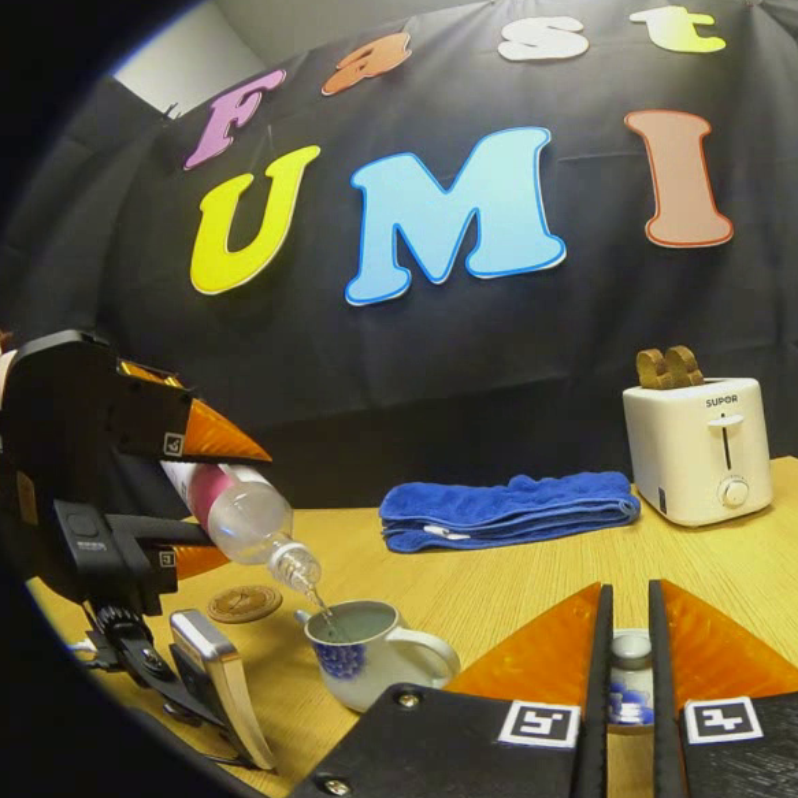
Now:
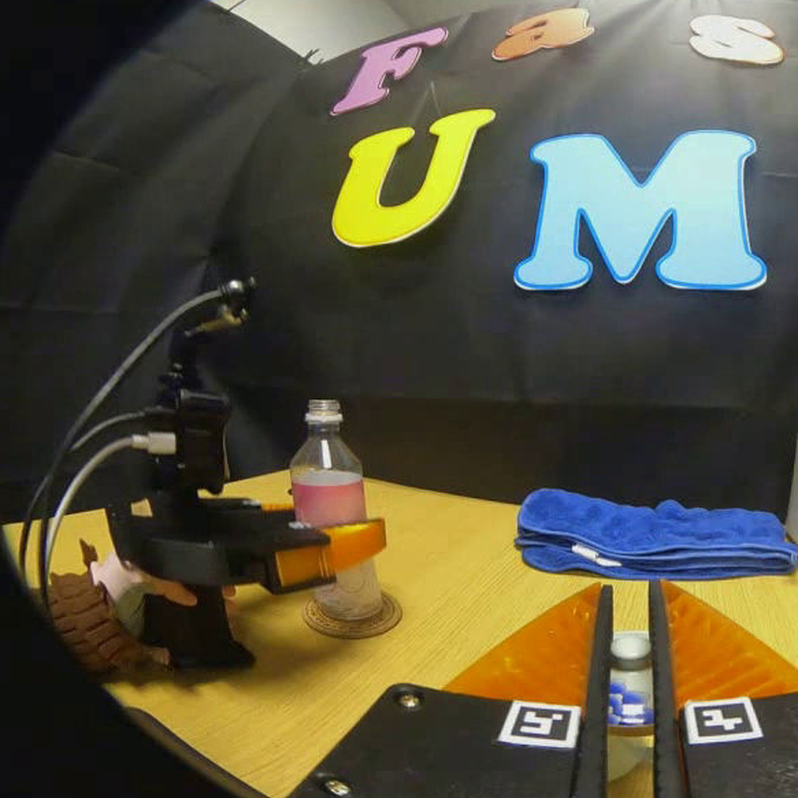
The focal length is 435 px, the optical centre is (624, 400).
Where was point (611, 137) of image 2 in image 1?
[420, 152]
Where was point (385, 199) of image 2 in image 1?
[231, 244]
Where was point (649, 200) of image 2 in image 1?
[455, 204]
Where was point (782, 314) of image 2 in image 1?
[590, 284]
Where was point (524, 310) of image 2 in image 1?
[359, 324]
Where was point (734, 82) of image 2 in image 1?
[536, 80]
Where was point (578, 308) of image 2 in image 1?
[404, 314]
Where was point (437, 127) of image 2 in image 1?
[271, 170]
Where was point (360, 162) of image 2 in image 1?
[209, 213]
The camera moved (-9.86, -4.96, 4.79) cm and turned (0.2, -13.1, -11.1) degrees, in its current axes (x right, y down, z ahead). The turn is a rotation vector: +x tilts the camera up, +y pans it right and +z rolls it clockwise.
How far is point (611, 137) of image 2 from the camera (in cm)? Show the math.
Match in image 1: (420, 152)
Lens distortion: too large to triangulate
Depth by eye ≈ 62.6 cm
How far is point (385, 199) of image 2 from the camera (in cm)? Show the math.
Match in image 1: (231, 244)
Lens distortion: too large to triangulate
Depth by eye ≈ 64.1 cm
